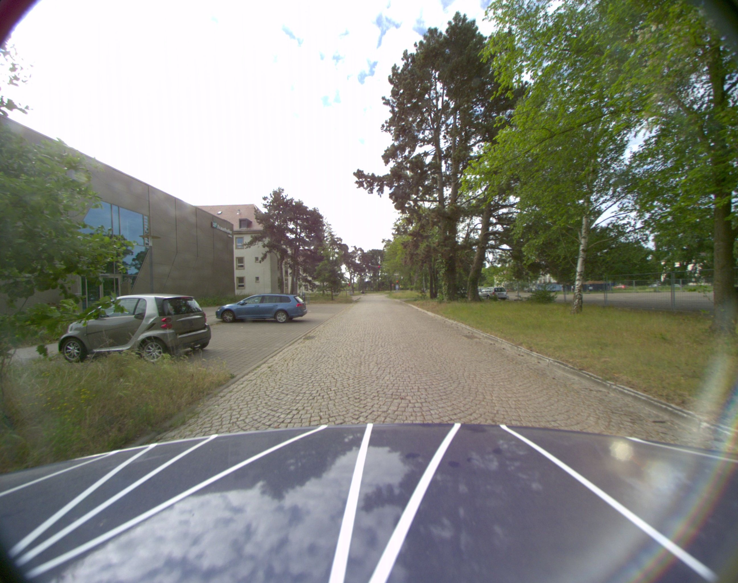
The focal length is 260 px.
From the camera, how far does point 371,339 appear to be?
8805 millimetres

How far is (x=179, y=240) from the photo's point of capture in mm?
23603

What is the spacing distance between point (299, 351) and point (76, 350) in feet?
15.9

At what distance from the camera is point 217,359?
6823mm

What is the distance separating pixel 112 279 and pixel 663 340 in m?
11.0

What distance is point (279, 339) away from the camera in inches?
371

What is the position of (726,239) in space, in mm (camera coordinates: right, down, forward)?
(7422, -1135, 5406)

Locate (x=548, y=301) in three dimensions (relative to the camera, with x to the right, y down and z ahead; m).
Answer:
(12.57, 0.52, 18.33)

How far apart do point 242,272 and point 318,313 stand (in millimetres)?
31512

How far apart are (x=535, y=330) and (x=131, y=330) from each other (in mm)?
10648

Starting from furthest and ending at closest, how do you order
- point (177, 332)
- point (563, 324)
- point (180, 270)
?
point (180, 270) > point (563, 324) > point (177, 332)

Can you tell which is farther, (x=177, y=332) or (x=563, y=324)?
(x=563, y=324)

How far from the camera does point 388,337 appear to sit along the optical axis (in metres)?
9.07

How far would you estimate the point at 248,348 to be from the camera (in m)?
8.10

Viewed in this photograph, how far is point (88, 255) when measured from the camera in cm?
325

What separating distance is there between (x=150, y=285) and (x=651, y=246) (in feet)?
68.8

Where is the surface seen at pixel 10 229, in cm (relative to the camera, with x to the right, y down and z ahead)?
(-465, -84, 334)

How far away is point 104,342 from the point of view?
5736 mm

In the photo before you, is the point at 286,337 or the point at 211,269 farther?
the point at 211,269

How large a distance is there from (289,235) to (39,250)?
126ft

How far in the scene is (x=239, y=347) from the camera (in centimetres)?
809

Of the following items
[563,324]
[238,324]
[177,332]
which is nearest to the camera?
[177,332]

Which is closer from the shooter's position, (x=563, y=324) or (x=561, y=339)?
(x=561, y=339)
